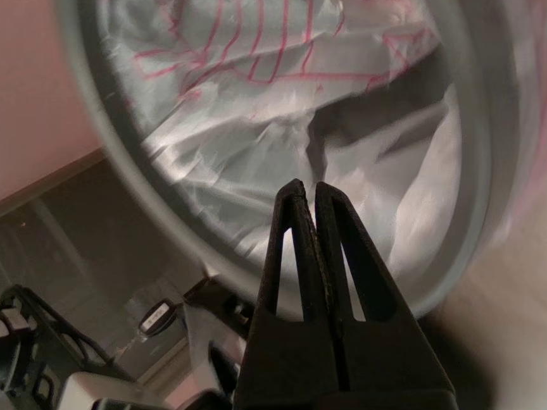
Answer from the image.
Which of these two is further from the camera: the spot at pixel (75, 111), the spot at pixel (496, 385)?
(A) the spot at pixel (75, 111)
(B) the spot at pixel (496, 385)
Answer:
A
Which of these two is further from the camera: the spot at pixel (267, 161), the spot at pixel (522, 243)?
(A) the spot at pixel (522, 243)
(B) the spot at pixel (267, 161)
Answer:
A
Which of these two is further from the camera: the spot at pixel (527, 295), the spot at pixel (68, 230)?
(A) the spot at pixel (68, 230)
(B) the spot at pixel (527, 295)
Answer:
A
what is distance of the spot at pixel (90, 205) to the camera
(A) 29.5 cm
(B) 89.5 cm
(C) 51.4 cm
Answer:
B
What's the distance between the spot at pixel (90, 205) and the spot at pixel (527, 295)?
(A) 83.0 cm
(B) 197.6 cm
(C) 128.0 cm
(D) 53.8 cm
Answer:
A
